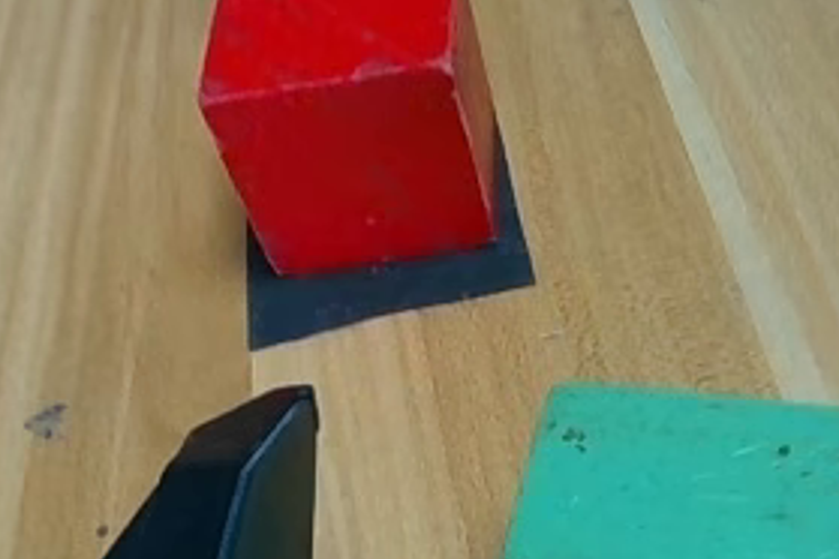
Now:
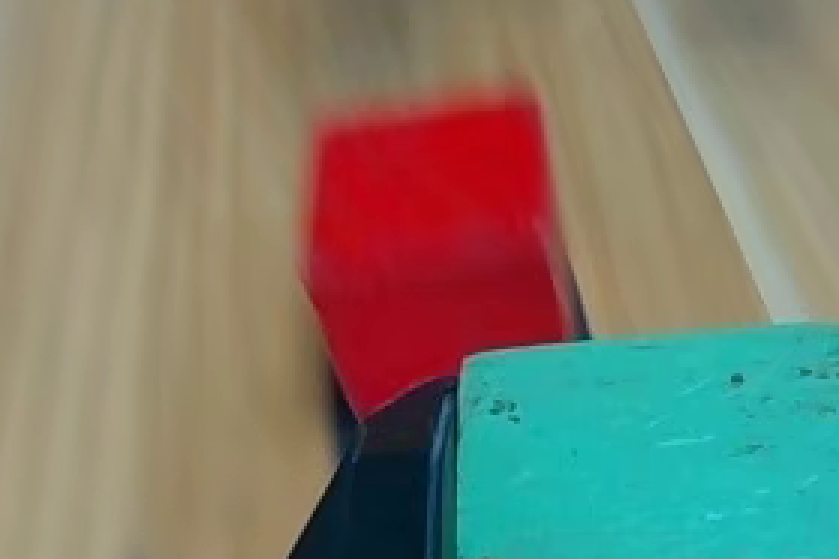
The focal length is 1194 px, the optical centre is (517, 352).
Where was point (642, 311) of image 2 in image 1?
[565, 162]
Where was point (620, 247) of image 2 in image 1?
[549, 102]
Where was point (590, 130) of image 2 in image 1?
out of view
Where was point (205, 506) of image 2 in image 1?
[119, 351]
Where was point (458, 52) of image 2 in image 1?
out of view
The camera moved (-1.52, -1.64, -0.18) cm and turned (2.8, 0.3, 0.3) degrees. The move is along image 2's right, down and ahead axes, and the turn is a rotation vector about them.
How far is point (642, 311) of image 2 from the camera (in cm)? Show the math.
Match in image 1: (565, 162)
Lens distortion: small
Without the rotation = (565, 162) rotated by (-2.8, -0.3, -0.3) degrees = (558, 221)
Shift in y = 221 - 311 = -90 px
Pixels from centre = 221 - 352 = -131 px
Depth = (focal length × move down - pixels from centre × move ahead) / shift = (1194 × (-1.64) - (-131) × (-0.18)) / (-90) = (-1958.16 - 23.58) / (-90) = -1981.74 / (-90) = 22.0 cm
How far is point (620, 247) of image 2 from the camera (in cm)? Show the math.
Match in image 1: (549, 102)
Lens distortion: small
Without the rotation = (549, 102) rotated by (-2.8, -0.3, -0.3) degrees = (541, 162)
Shift in y = 162 - 247 = -85 px
Pixels from centre = 162 - 352 = -190 px
Depth = (focal length × move down - pixels from centre × move ahead) / shift = (1194 × (-1.64) - (-190) × (-0.18)) / (-85) = (-1958.16 - 34.2) / (-85) = -1992.36 / (-85) = 23.4 cm
